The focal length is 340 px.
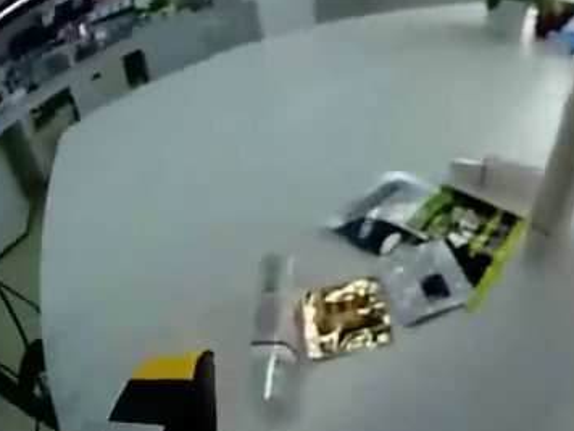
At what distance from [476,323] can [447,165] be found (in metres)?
0.20

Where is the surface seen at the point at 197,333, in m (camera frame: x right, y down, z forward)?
(-0.080, 0.095, 0.268)

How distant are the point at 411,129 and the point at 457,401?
1.152 ft

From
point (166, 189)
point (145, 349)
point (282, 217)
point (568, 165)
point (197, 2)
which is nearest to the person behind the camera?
point (568, 165)

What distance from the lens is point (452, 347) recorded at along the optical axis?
205 millimetres

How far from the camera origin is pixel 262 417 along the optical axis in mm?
205

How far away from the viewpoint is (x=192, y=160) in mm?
483

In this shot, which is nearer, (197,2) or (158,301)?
(158,301)

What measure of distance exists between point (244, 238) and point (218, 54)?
2.867ft

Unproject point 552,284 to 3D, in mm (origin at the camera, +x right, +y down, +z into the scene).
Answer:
(208, 60, 211)

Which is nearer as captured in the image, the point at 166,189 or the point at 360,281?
the point at 360,281

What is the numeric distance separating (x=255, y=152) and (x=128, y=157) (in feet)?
0.85

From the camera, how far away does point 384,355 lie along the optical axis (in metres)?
0.22

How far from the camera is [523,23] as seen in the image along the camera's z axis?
2.461 ft

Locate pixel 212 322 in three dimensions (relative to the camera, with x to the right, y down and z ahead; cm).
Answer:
(-6.7, 8.6, 27.3)

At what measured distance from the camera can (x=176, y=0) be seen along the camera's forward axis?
369.9 centimetres

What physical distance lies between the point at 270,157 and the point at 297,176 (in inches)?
2.59

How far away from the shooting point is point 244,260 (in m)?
0.32

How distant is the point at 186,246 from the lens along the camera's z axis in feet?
1.15

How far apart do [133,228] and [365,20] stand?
1.11 m

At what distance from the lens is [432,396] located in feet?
0.61

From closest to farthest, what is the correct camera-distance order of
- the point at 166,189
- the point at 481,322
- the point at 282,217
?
the point at 481,322 → the point at 282,217 → the point at 166,189

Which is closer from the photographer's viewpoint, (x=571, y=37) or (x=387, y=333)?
(x=387, y=333)
